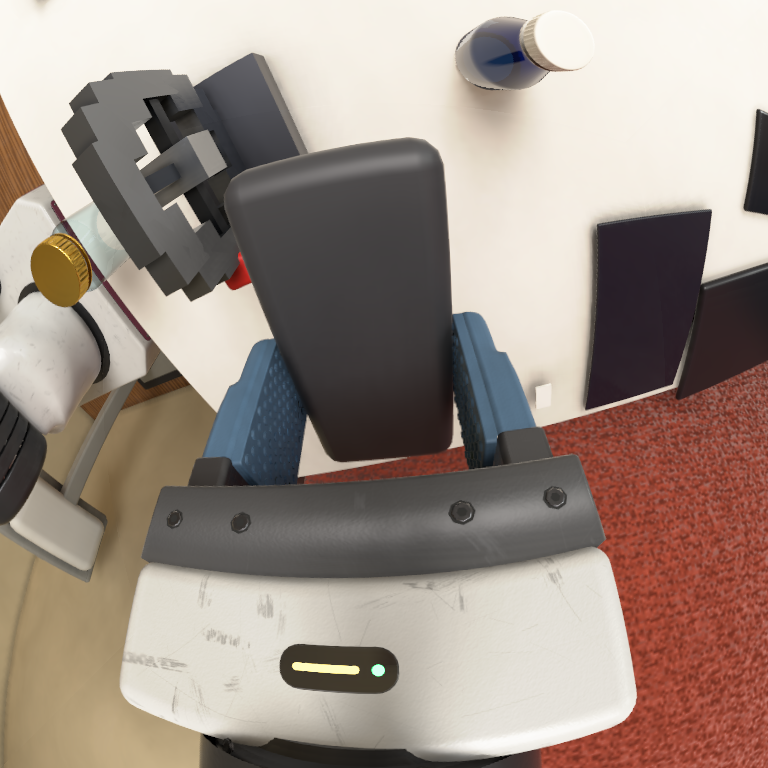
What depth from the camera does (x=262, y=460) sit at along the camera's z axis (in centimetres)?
9.5

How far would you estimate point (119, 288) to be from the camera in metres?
0.32

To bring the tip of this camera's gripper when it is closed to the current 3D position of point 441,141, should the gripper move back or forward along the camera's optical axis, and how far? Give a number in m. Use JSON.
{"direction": "forward", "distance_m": 0.106}

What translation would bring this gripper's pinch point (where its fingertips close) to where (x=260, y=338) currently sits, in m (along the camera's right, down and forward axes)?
(-0.132, -0.043, 0.246)

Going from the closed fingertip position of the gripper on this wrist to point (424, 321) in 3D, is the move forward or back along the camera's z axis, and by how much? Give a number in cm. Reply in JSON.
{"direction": "back", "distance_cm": 2.5}

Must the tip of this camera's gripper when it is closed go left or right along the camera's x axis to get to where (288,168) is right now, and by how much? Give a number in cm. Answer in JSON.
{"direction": "left", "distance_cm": 1.9}

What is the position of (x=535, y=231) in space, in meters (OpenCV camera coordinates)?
(0.140, -0.141, 0.290)

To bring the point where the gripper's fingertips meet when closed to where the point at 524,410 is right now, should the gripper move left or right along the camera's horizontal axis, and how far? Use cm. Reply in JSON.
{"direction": "right", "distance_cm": 3.8}

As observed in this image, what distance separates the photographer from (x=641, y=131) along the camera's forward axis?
0.672 ft

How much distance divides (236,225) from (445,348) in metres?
0.07

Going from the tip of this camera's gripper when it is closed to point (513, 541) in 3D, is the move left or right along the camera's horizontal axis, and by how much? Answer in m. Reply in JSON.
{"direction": "right", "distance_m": 0.027}

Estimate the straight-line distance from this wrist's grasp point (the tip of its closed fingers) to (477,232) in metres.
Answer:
0.23

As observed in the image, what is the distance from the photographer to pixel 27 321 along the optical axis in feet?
0.99

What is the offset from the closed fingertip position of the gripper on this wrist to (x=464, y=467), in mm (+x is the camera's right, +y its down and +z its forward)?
(137, 144, 436)

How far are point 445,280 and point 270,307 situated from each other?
52 mm

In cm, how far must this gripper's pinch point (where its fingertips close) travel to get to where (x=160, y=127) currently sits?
18.1

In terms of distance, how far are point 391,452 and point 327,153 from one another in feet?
0.39

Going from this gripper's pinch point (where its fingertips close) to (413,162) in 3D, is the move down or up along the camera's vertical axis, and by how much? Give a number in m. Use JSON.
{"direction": "up", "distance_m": 0.045}

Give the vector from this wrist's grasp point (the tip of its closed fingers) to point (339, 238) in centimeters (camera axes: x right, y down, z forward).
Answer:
(-0.7, -3.1, -4.5)

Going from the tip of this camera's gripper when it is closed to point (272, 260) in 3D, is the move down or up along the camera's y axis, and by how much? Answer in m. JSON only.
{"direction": "up", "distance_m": 0.027}
